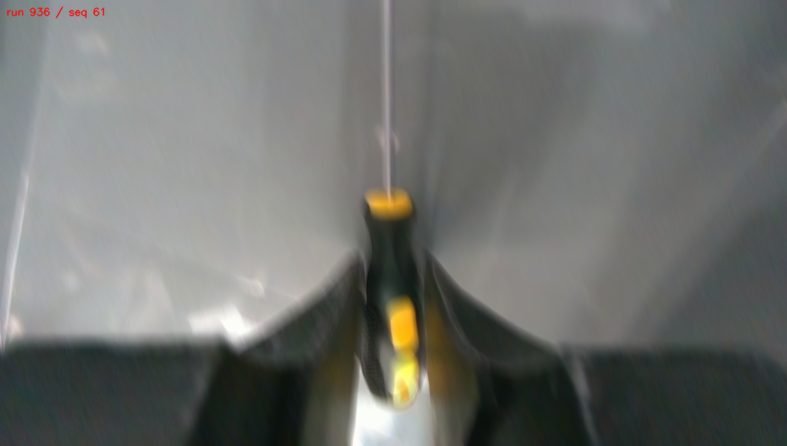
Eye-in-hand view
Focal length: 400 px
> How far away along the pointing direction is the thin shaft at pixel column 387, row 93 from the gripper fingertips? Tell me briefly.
The thin shaft at pixel column 387, row 93 is 43 mm ahead.
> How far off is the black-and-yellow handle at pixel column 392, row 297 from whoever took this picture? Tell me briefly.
134 mm from the camera.
